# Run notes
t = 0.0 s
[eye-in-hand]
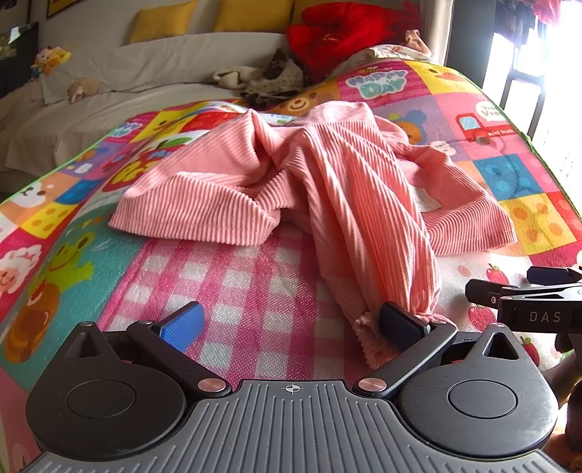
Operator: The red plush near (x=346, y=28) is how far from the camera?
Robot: About 79.8 centimetres
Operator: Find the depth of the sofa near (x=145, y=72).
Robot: About 106.4 centimetres
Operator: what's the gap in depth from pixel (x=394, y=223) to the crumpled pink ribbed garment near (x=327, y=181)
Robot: About 2.6 centimetres
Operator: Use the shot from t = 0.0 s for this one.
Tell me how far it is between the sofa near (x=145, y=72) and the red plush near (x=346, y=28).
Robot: About 100.0 centimetres
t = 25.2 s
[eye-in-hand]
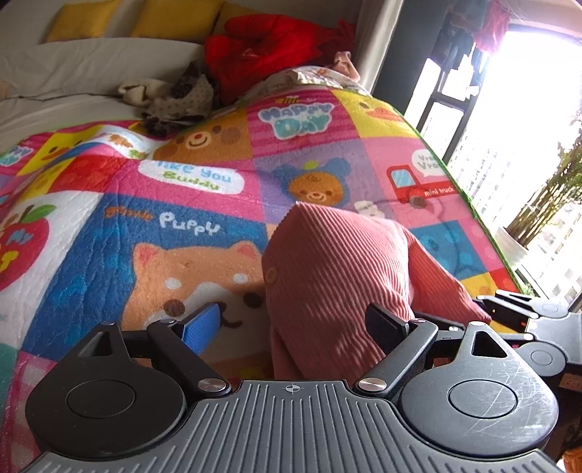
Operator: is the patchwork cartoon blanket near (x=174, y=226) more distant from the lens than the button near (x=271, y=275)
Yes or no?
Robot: Yes
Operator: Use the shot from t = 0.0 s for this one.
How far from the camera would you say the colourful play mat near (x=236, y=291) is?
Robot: About 16.9 centimetres
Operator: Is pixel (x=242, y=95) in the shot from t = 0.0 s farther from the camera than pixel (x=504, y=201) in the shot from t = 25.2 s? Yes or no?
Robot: No
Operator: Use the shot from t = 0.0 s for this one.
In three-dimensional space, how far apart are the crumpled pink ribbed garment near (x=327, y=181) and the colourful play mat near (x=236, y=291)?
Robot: About 10.1 centimetres
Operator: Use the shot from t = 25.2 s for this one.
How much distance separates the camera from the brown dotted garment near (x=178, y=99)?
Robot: About 69.7 centimetres
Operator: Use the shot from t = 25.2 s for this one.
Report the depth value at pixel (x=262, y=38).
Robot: About 79.3 centimetres
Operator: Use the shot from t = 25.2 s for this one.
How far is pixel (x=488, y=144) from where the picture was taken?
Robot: About 205.8 centimetres
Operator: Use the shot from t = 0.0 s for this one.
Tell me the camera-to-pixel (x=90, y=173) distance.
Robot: About 47.0 centimetres
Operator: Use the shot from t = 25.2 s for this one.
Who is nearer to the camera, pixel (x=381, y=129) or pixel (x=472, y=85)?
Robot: Pixel (x=381, y=129)
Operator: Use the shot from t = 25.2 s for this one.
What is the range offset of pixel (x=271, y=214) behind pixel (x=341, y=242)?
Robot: About 16.9 centimetres
